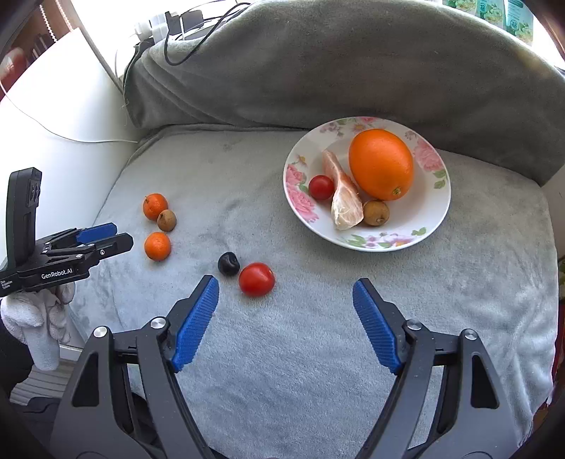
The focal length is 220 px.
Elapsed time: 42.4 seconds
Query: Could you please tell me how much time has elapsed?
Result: 42.4 seconds
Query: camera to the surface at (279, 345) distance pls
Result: ~6.7 inches
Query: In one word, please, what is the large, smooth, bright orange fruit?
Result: Orange
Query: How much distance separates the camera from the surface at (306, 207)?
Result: ~8.1 inches
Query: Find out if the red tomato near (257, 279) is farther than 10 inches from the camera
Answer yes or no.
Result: No
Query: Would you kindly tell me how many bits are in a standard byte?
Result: Eight bits
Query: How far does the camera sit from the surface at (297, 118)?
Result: ~11.1 inches
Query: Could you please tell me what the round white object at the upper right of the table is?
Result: It is a plate with a pink floral pattern.
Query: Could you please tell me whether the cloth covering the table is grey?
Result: Yes, the cloth covering the table is grey.
